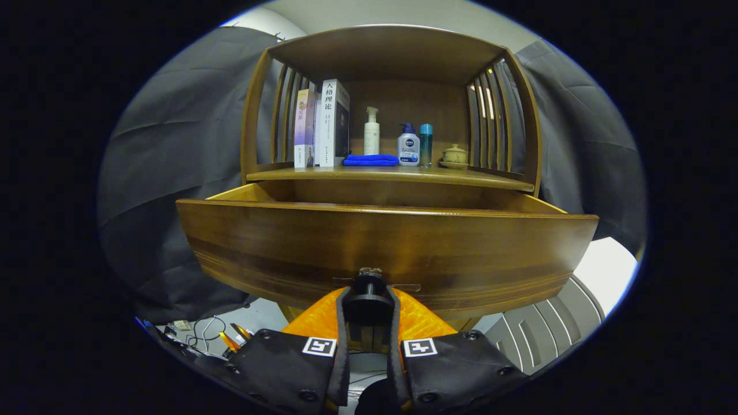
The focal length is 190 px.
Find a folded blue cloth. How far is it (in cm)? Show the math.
Location: (371, 160)
Opposite edges: (344, 160), (399, 160)
Size in the image = 399 - 344 = 55 px
True size ≈ 13.3 cm
Depth = focal length * true size / size in the image = 190 * 13.3 / 55 = 45.9 cm
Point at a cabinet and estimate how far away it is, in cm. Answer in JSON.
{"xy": [392, 104], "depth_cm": 52.3}
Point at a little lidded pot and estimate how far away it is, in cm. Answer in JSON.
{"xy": [455, 154], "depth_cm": 46.5}
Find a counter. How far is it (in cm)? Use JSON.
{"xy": [392, 175], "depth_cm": 26.4}
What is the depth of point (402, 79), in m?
0.479
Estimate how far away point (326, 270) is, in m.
0.152
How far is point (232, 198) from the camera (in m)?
0.234
